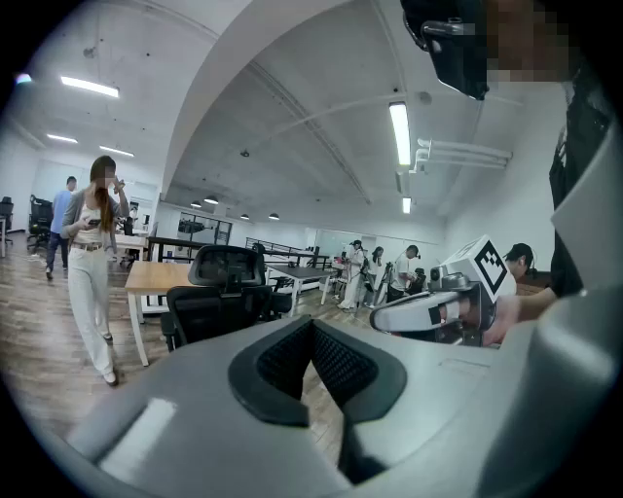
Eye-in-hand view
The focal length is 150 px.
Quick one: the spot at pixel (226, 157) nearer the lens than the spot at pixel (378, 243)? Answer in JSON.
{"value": true}

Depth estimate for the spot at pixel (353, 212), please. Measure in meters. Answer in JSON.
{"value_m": 5.64}

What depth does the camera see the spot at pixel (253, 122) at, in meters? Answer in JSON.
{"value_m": 2.40}

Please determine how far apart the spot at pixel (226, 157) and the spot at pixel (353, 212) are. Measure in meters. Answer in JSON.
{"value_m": 4.91}

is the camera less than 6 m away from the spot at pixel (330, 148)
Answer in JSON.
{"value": true}

